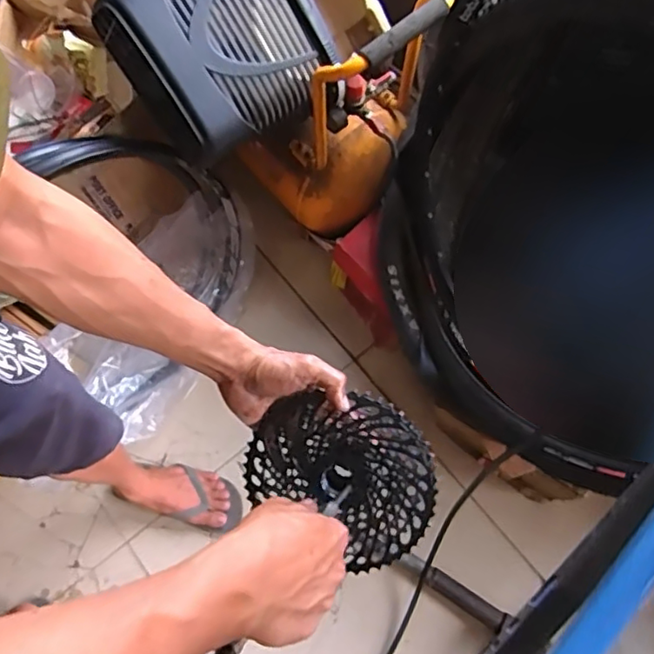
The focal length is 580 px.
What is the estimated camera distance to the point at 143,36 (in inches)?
29.94

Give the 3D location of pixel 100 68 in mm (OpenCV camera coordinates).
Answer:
(-349, -398, 895)

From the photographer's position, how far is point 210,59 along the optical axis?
79.8 cm

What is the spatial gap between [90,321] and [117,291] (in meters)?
0.032

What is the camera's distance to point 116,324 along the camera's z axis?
47.1cm

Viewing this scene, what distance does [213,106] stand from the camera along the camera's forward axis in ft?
2.662

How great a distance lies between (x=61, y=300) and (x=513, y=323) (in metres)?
0.852

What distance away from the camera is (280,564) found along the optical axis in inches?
15.01

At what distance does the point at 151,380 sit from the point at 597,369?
2.798 feet

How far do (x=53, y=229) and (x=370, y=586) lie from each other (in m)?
0.999

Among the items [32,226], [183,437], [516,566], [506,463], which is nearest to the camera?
[32,226]

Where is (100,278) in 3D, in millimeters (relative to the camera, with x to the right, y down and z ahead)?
(-174, -37, 446)

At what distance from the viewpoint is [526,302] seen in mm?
1068

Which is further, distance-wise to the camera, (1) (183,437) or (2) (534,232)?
(1) (183,437)

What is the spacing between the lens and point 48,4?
92.5cm

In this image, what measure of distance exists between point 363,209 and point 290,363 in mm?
722

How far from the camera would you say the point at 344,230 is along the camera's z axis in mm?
1202

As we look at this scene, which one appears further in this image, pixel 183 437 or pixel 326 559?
pixel 183 437

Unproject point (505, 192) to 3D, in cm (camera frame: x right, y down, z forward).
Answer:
(31.7, -23.9, 103.3)

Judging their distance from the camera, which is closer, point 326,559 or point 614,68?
point 326,559

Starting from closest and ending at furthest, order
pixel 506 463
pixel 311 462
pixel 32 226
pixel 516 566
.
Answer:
pixel 32 226 < pixel 311 462 < pixel 506 463 < pixel 516 566

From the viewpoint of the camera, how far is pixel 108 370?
3.690ft

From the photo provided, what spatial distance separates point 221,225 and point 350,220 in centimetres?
26.5
